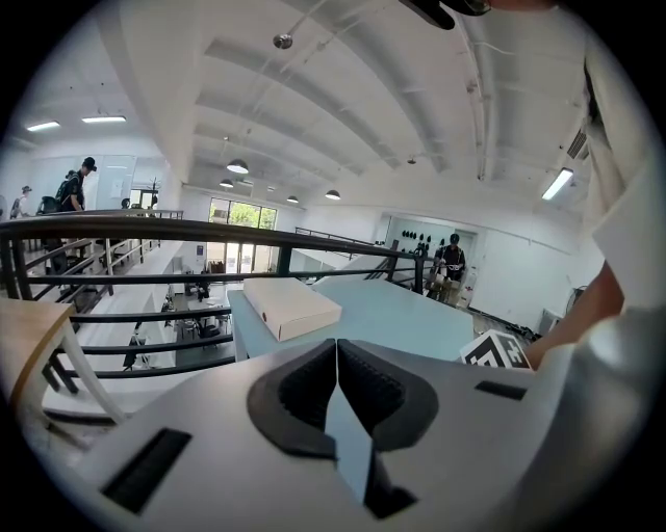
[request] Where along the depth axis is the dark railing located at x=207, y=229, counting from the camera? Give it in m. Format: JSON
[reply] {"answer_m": 0.52}
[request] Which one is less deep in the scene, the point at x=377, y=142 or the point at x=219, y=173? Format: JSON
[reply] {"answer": "point at x=377, y=142"}
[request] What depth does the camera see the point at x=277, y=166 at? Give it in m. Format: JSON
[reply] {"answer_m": 5.43}
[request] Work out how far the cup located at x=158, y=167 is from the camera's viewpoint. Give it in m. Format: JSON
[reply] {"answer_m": null}
